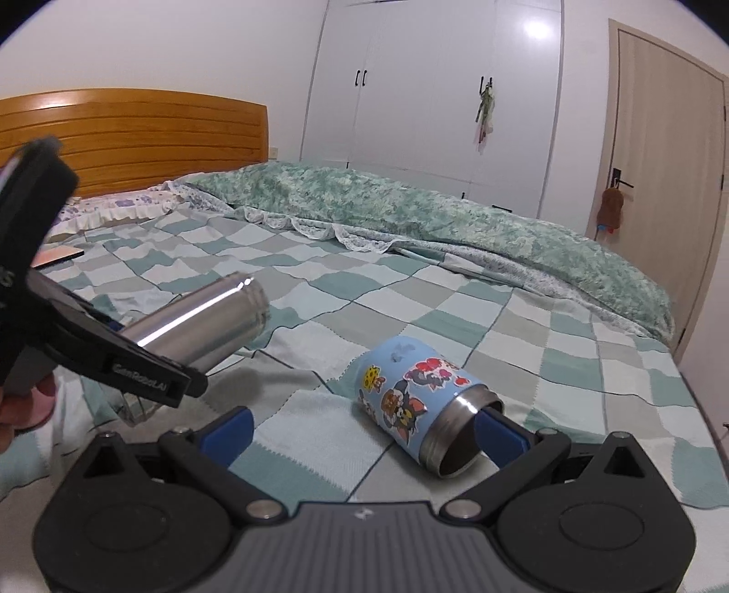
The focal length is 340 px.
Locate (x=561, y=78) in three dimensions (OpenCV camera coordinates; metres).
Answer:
(1.126, -1.444, 1.287)

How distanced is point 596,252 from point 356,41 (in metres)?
2.212

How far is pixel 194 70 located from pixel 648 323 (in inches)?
88.88

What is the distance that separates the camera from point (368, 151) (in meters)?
2.037

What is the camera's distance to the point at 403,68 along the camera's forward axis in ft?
5.602

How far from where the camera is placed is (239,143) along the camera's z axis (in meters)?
1.687

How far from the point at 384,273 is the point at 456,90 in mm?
1716

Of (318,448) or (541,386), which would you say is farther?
(541,386)

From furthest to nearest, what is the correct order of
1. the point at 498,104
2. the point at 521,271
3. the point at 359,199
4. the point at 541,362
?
1. the point at 498,104
2. the point at 359,199
3. the point at 521,271
4. the point at 541,362

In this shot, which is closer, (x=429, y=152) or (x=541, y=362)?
(x=541, y=362)

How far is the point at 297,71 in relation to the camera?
6.186ft

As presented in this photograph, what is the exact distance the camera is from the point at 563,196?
5.116 ft

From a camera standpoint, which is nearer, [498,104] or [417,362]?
[417,362]

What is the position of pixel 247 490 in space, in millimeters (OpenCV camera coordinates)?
(-24, 33, 62)

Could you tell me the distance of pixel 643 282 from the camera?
2.252 feet

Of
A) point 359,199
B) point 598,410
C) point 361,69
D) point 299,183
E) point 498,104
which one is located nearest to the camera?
point 598,410

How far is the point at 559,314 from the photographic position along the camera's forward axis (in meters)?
0.635

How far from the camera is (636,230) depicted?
1.390 meters

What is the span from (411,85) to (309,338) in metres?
2.089

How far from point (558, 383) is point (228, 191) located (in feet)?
4.073

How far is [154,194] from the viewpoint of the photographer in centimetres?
100.7

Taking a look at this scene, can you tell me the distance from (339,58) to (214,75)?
38.50 inches

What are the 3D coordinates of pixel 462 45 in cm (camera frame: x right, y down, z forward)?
(59.9, -175.5, 147.7)
